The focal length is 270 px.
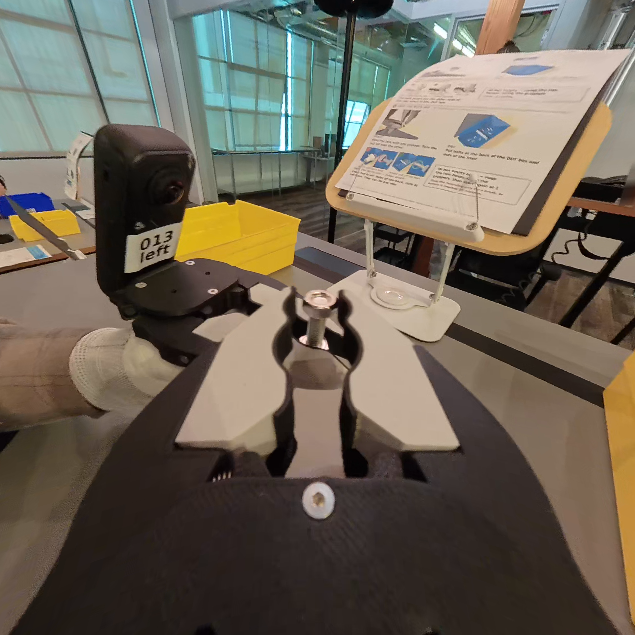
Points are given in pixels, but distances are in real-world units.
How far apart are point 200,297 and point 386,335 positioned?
12.1cm

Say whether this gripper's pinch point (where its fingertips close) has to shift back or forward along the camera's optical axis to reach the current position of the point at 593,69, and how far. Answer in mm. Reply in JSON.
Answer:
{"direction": "forward", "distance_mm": 210}

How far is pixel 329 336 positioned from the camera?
16.5 centimetres

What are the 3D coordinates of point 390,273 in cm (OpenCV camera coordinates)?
(16.9, -10.2, 62.0)

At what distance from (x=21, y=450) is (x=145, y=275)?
24.2cm

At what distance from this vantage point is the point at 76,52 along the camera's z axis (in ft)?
11.25

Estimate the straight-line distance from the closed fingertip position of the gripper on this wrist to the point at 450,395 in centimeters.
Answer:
9.3

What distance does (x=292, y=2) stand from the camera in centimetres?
348.8

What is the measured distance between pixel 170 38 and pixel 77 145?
3378 millimetres

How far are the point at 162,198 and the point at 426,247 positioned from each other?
2676mm

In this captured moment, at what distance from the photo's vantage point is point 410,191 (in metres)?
0.41

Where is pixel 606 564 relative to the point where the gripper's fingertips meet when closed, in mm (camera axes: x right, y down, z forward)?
(229, 210, 59)

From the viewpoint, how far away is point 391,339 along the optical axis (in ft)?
0.32

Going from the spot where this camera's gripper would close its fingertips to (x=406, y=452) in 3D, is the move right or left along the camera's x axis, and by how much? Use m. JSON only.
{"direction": "right", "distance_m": 0.021}

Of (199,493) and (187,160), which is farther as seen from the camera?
(187,160)

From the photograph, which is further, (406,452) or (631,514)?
(631,514)

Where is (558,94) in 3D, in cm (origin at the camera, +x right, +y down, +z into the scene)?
(32.6, -30.2, 36.0)

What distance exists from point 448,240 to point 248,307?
0.31m

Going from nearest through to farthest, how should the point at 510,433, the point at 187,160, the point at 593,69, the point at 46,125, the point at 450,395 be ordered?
the point at 450,395 → the point at 187,160 → the point at 510,433 → the point at 593,69 → the point at 46,125

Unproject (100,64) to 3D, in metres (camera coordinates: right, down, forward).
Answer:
(-2.960, -3.442, 3.627)

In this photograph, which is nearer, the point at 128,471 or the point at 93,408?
the point at 128,471

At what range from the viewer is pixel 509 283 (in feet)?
6.03

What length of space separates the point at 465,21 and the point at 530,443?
173.28 inches

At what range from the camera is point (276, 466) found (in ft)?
0.82

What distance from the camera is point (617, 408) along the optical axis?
1.005 feet

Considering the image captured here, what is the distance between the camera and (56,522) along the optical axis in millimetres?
211

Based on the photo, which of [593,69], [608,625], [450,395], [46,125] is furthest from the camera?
[46,125]
